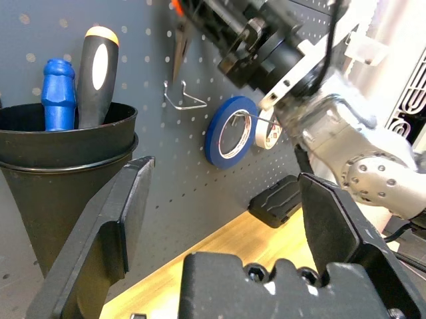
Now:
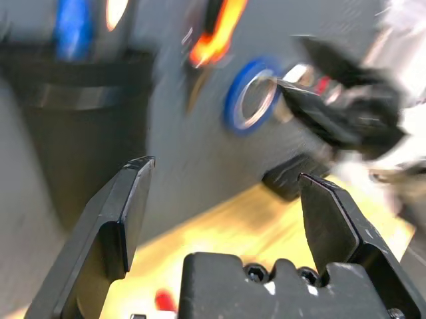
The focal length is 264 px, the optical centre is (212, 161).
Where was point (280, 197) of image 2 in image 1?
[268, 223]
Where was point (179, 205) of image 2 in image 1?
[168, 239]
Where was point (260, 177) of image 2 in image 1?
[246, 204]
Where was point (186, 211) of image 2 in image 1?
[175, 244]
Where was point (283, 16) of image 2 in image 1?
hidden
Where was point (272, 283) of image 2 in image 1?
on the gripper
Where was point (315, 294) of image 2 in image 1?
on the gripper
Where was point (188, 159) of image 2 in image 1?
[174, 195]
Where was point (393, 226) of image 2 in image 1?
hidden
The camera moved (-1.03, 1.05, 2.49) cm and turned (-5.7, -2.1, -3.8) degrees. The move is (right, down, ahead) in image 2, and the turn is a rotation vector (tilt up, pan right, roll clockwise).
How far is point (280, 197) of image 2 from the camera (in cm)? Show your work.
Same point in image 1: (268, 223)
Lens distortion: small
With the camera's turn undone = (268, 223) rotated by (5.7, 2.1, 3.8) degrees = (274, 200)
Disparity in x = 274 − 280 = -6 px, too small to triangulate
Depth by eye ≈ 55.3 cm
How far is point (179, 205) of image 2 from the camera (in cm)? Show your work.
Same point in image 1: (168, 239)
Lens distortion: small
With the camera's turn undone = (168, 239) rotated by (5.7, 2.1, 3.8) degrees = (175, 208)
Disparity in x = 175 − 179 = -4 px, too small to triangulate
Depth by eye ≈ 38.1 cm
